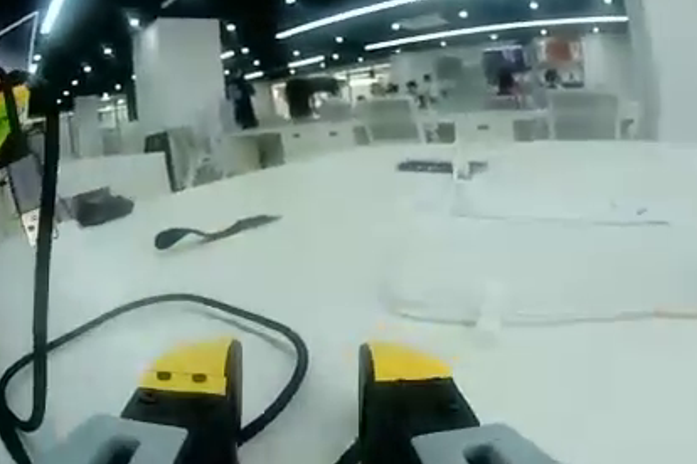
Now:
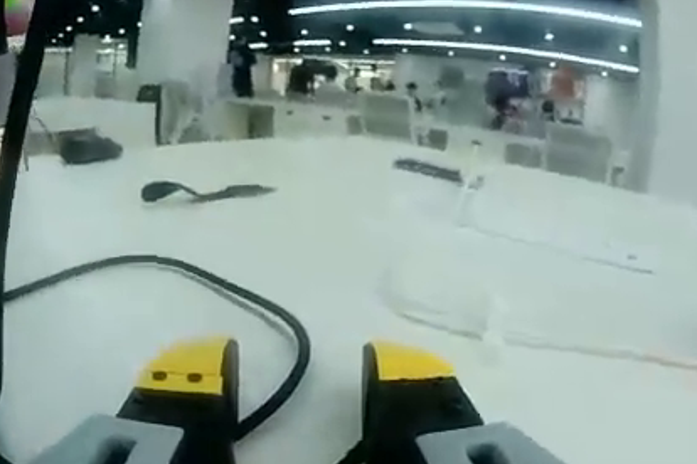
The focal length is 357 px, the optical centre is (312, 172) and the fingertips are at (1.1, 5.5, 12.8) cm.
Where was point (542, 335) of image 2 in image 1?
[547, 311]
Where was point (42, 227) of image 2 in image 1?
[68, 288]
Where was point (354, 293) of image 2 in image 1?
[351, 302]
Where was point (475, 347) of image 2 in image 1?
[469, 334]
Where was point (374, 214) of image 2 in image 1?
[373, 222]
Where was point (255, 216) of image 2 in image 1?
[262, 245]
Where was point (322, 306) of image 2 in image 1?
[324, 321]
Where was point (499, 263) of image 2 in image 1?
[496, 247]
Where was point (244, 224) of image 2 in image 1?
[253, 255]
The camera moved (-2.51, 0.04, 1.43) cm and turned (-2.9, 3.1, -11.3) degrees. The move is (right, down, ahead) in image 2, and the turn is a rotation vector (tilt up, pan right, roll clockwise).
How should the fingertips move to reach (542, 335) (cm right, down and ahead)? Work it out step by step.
Match in image 1: (547, 311)
Lens distortion: too large to triangulate
Depth: about 14.3 cm
Right of the camera: about 12.0 cm
Down from the camera: about 8.5 cm
Offset = (right, down, depth) - fingertips = (12.0, 8.5, 14.3) - (1.1, 5.5, 12.8) = (10.9, 3.0, 1.5) cm
Between the fingers? no
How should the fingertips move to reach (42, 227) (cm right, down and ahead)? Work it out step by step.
Match in image 1: (68, 288)
Lens distortion: too large to triangulate
Depth: about 21.4 cm
Right of the camera: about -20.8 cm
Down from the camera: about 4.3 cm
Offset = (right, down, depth) - fingertips = (-20.8, 4.3, 21.4) - (1.1, 5.5, 12.8) = (-21.9, -1.2, 8.6) cm
Between the fingers? no
